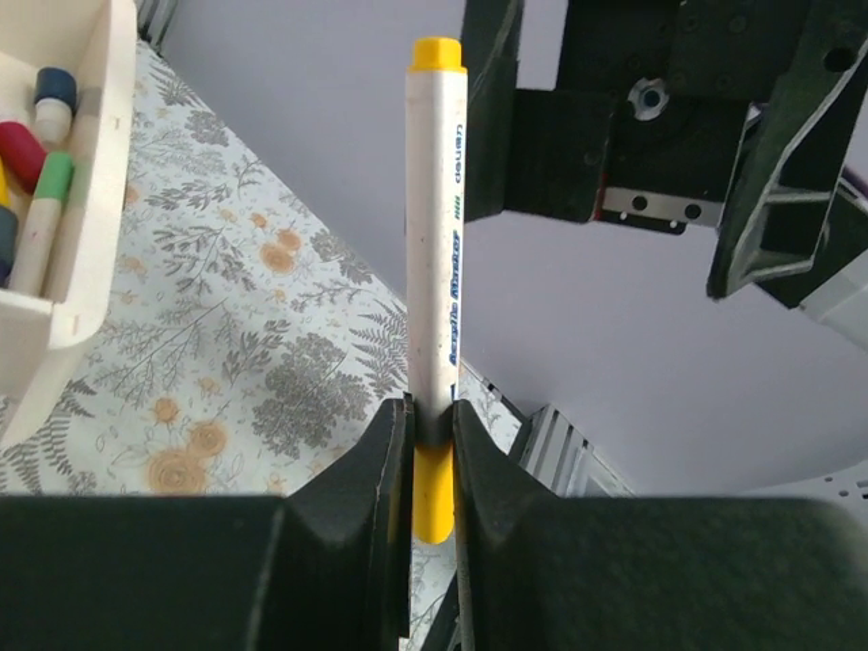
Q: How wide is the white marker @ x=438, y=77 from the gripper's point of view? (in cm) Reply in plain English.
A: That'd be about 1.2 centimetres.
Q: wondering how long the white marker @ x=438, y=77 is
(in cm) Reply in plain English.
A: I'd guess 11.3 centimetres.
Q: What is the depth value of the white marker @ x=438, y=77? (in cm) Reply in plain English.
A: I'd estimate 11.4 centimetres.
